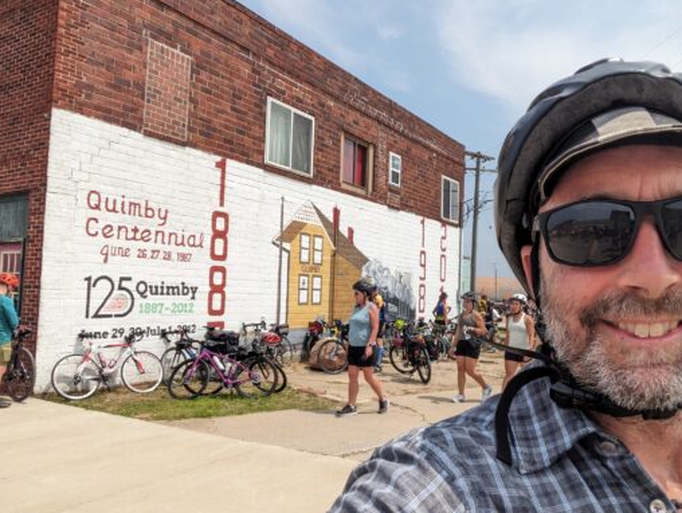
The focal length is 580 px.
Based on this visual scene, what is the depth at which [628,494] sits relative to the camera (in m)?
1.11

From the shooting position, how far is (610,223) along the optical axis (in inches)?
49.0

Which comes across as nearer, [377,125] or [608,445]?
[608,445]

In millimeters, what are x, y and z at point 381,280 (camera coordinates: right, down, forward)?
(1216, 696, 17123)

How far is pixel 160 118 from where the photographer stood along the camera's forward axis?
10.7 meters

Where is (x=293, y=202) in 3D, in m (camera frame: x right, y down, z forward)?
(-1.11, -1.28, 13.65)

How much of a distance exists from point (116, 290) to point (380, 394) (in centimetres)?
486

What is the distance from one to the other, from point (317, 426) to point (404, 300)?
36.7 feet

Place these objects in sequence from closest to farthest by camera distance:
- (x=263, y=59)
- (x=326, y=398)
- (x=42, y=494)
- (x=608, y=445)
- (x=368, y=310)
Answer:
1. (x=608, y=445)
2. (x=42, y=494)
3. (x=368, y=310)
4. (x=326, y=398)
5. (x=263, y=59)

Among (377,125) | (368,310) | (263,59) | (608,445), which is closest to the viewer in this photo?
(608,445)

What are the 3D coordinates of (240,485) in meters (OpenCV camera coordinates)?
(-0.84, 1.92, 4.90)

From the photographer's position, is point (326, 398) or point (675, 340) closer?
point (675, 340)

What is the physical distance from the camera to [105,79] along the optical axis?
384 inches

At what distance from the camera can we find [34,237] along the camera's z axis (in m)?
9.07

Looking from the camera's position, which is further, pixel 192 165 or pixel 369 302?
pixel 192 165

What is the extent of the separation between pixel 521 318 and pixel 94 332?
6749mm

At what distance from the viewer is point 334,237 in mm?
15140

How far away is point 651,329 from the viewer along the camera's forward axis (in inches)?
47.8

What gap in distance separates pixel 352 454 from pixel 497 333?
1871 centimetres

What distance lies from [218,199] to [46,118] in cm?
348

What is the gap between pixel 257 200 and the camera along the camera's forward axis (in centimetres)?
1265

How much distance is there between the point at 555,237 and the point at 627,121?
11.7 inches

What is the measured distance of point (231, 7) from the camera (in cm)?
1197
